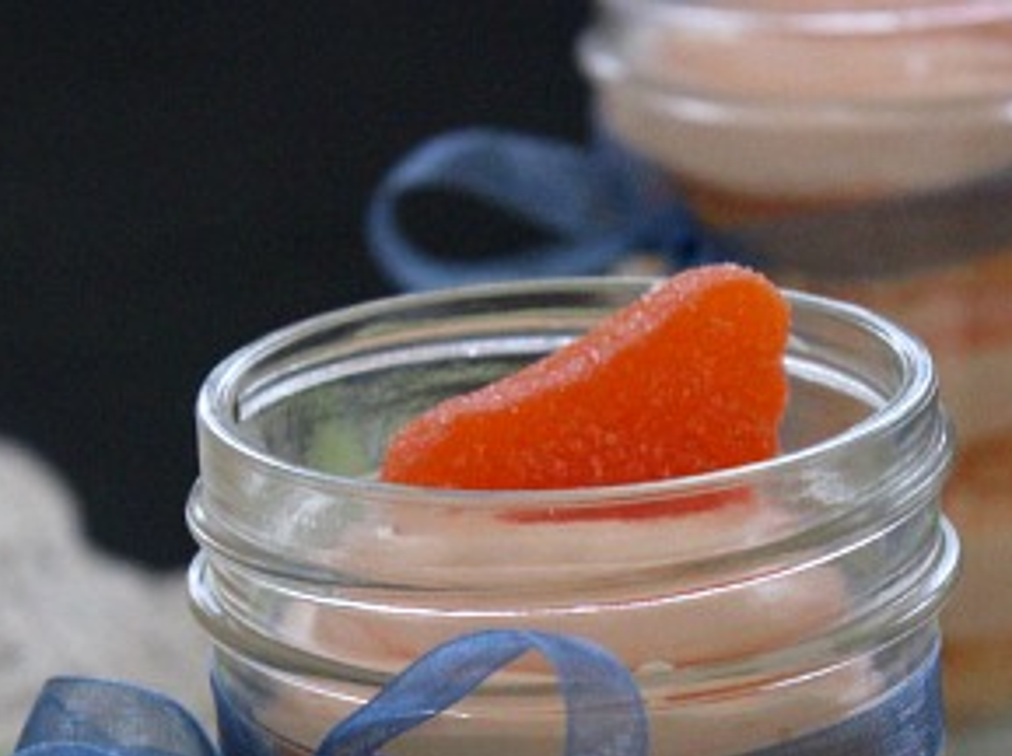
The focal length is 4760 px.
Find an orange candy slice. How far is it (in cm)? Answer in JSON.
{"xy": [621, 397], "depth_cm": 44.0}
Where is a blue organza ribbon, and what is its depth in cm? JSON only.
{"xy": [660, 225], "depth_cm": 59.3}
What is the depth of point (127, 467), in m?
0.751
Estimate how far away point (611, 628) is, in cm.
42.7
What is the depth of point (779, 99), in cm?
58.3
